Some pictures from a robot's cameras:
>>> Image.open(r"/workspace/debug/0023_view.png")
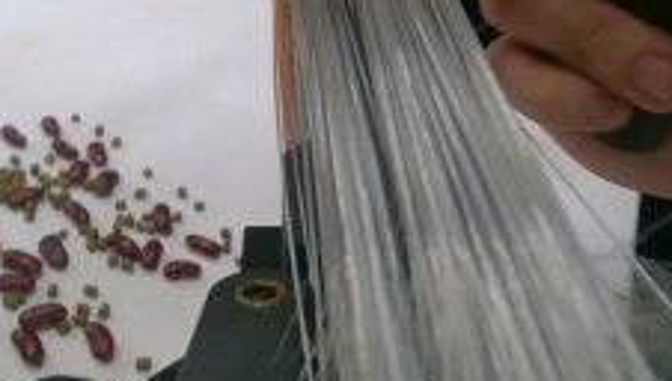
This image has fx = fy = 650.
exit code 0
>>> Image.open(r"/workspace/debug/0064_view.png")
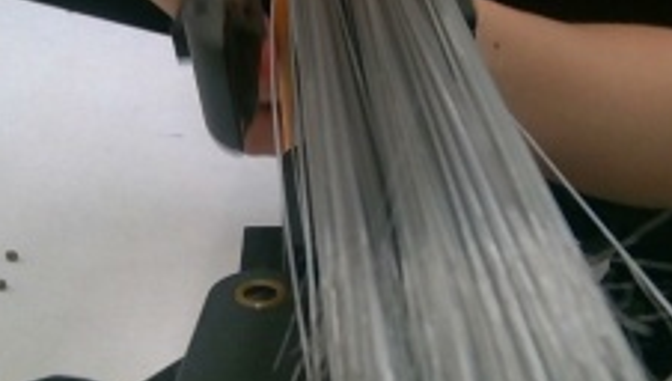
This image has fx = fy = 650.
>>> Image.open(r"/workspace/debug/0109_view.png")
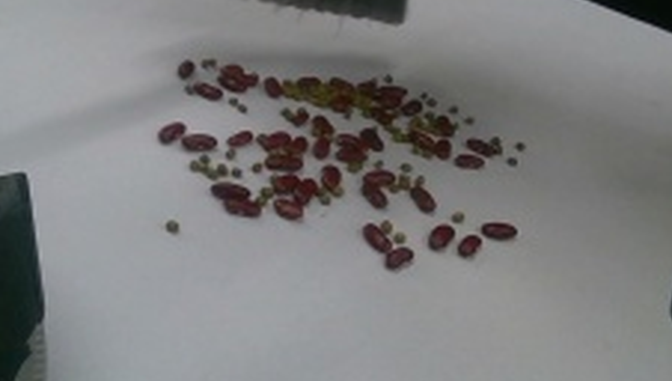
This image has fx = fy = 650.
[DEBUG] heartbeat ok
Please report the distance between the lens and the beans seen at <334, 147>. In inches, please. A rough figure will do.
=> 13 inches
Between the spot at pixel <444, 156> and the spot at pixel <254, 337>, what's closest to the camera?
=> the spot at pixel <254, 337>
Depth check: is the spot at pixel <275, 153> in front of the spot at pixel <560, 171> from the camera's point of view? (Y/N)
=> Y
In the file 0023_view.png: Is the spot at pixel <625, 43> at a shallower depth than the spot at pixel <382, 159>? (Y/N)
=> N
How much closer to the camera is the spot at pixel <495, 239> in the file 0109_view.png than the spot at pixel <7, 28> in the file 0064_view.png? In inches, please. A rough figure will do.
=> 6 inches
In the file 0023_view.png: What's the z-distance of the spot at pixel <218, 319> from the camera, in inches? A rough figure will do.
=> 3 inches
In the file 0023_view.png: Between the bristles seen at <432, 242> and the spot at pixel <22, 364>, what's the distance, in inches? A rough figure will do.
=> 8 inches
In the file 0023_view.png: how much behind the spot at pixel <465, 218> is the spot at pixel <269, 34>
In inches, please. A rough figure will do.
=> 16 inches
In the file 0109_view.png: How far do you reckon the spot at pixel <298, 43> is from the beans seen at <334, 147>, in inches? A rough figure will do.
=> 4 inches
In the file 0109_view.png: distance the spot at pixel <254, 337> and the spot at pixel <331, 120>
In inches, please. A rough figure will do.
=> 6 inches
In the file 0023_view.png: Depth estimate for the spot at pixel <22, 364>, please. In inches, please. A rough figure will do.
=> 8 inches
